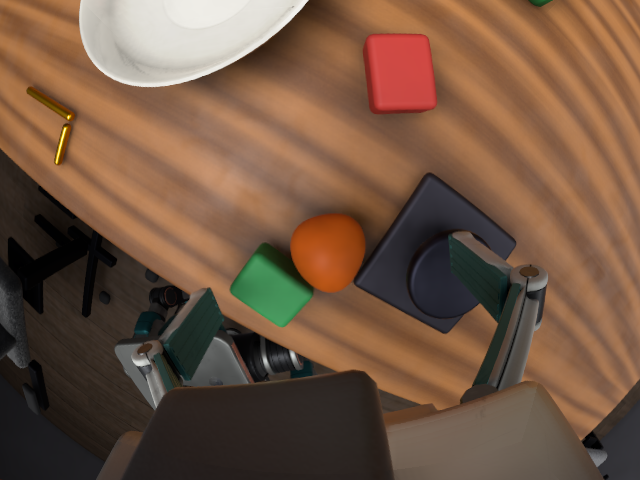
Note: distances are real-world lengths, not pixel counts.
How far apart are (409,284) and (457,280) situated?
34 mm

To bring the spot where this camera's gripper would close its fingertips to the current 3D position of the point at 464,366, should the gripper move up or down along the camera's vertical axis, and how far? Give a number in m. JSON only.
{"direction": "down", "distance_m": 0.101}

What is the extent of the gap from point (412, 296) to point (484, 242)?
60 mm

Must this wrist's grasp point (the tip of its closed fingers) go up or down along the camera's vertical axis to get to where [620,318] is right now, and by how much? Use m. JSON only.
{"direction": "down", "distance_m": 0.078}

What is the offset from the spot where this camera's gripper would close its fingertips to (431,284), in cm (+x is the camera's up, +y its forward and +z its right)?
(-0.6, 1.4, 6.7)

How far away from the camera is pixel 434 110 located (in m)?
0.183

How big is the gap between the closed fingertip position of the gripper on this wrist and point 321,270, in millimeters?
8

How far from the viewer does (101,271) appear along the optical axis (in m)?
1.085

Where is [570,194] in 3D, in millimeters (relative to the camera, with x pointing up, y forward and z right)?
(40, 194, 219)

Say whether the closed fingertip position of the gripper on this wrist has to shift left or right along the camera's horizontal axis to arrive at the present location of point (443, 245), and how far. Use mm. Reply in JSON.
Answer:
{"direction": "right", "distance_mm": 72}

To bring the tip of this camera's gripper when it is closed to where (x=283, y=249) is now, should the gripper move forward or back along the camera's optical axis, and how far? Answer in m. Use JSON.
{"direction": "forward", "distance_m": 0.049}

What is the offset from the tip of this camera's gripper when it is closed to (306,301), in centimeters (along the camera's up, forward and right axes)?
(-1.8, 2.9, -1.5)

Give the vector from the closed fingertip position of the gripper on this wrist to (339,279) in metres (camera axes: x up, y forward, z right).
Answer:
(0.000, 0.005, 0.006)

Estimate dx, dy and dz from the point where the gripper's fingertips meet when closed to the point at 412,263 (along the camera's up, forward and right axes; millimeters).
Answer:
(9, 13, 54)

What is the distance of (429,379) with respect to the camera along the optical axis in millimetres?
258

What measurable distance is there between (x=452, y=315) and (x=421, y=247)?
0.057 metres

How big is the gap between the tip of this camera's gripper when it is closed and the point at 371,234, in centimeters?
6.0

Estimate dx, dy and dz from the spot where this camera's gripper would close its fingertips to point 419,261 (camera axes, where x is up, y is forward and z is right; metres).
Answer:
(0.010, 0.010, 0.057)

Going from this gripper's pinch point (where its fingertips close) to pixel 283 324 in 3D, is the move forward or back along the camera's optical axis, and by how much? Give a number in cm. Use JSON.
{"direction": "forward", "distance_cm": 3.5}

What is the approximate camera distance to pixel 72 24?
15.8 centimetres
